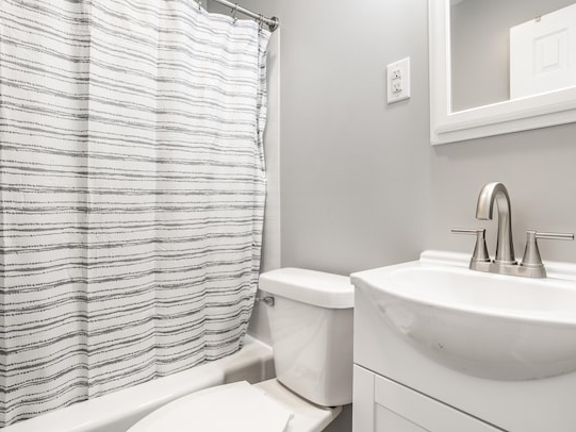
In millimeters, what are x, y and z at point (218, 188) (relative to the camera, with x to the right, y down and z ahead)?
(-281, -110, 1315)

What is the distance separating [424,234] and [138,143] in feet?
3.19

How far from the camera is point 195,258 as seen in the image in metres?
1.25

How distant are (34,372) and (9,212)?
1.52 ft

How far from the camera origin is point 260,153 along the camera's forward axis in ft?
4.83

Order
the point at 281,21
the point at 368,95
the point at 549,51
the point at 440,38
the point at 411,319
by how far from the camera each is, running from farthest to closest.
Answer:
the point at 281,21
the point at 368,95
the point at 440,38
the point at 549,51
the point at 411,319

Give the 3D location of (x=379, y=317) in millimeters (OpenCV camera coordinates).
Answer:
(195, 216, 680)

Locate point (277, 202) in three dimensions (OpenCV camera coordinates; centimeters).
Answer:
(-5, -6, 145)

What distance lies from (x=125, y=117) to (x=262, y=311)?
38.6 inches

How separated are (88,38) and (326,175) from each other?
2.90 ft

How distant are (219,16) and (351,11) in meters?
0.54

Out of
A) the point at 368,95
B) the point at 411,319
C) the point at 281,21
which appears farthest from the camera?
the point at 281,21

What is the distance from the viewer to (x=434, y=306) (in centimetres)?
52

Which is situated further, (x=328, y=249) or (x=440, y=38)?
(x=328, y=249)

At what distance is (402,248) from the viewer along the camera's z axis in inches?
39.4

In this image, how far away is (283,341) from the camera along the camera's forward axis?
1.10m

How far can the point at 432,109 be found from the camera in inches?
35.9

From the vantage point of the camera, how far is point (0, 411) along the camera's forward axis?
896 mm

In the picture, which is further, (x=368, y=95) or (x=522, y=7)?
(x=368, y=95)

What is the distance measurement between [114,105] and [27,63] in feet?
0.75

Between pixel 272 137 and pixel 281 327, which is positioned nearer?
pixel 281 327

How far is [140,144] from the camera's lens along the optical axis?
3.62ft

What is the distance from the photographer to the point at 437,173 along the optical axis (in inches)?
36.3
